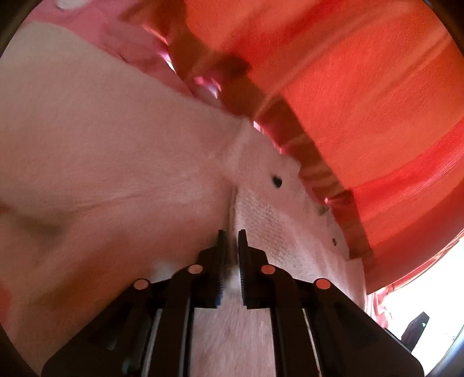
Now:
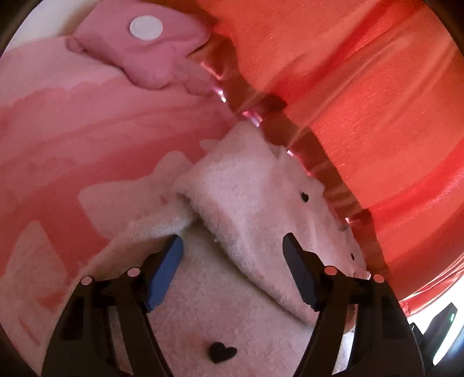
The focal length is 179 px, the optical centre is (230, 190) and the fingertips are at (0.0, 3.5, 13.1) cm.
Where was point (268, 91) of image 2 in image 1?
[227, 49]
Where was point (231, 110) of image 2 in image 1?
[181, 76]
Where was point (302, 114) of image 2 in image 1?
[271, 77]
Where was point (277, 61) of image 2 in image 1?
[238, 10]
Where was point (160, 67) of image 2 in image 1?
[86, 36]
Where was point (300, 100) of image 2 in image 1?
[268, 60]
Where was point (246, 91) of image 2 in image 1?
[198, 50]
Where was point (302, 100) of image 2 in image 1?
[272, 60]
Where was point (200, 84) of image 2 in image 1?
[139, 49]
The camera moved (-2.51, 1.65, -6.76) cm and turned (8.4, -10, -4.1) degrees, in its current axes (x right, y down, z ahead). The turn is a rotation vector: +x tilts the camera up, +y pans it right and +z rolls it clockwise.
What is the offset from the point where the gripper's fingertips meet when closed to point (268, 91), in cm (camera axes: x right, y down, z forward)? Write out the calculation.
Same point in image 1: (227, 49)
Lens distortion: too large to triangulate
Depth by eye: about 27.5 cm
Right of the camera: about 6.8 cm
Down from the camera: about -17.5 cm
Offset = (right, down, depth) - fingertips = (6.8, -17.5, 27.5) - (0.0, 3.5, 13.1) = (6.8, -21.0, 14.4) cm
Between the fingers? no
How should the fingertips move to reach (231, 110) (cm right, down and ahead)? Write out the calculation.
Same point in image 1: (181, 76)
Lens distortion: too large to triangulate
Depth by eye: about 30.8 cm
Right of the camera: about 0.3 cm
Down from the camera: about -14.9 cm
Offset = (right, down, depth) - fingertips = (0.3, -14.9, 30.8) - (0.0, 3.5, 13.1) = (0.3, -18.4, 17.7) cm
Between the fingers? no
